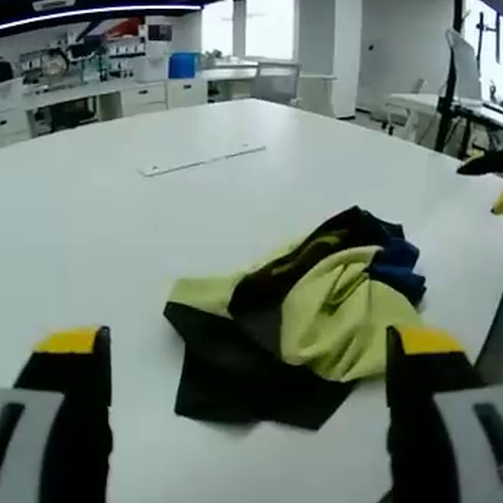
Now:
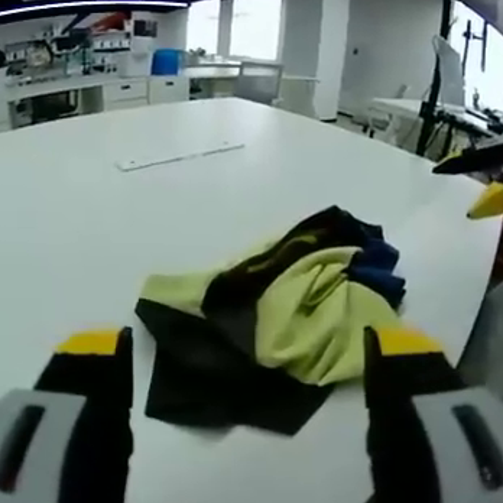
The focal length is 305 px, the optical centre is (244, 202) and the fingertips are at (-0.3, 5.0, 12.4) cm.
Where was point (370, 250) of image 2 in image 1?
[391, 249]
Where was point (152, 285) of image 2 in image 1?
[180, 288]
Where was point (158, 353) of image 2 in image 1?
[186, 353]
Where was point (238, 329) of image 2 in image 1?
[263, 329]
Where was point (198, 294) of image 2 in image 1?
[225, 296]
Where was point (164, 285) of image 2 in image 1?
[191, 288]
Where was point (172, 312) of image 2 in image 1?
[200, 314]
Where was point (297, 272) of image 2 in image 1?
[320, 272]
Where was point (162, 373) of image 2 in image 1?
[190, 373]
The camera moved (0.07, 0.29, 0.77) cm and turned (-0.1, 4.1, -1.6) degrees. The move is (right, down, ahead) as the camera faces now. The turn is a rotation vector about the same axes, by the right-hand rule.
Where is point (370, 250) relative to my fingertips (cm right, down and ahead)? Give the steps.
Match in image 1: (391, 249)
Lens distortion: too large to triangulate
Depth by eye ≈ 30.3 cm
Right of the camera ≈ 13.5 cm
Down from the camera ≈ 5.1 cm
Offset = (right, down, depth) − fingertips = (13.5, 5.1, 30.3) − (-0.3, 5.0, 12.4) = (13.8, 0.1, 17.9) cm
Would the fingertips close on that exact spot? no
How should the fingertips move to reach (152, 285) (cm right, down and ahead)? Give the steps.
Match in image 1: (180, 288)
Lens distortion: small
Corrected for the turn = (180, 288) rotated by (0.1, -4.1, 1.6) degrees = (154, 287)
Shift in x = 154 − 152 = 2 px, too small to triangulate
Depth by eye ≈ 25.6 cm
Right of the camera ≈ -8.1 cm
Down from the camera ≈ 7.4 cm
Offset = (right, down, depth) − fingertips = (-8.1, 7.4, 25.6) − (-0.3, 5.0, 12.4) = (-7.8, 2.4, 13.2) cm
Would the fingertips close on that exact spot? no
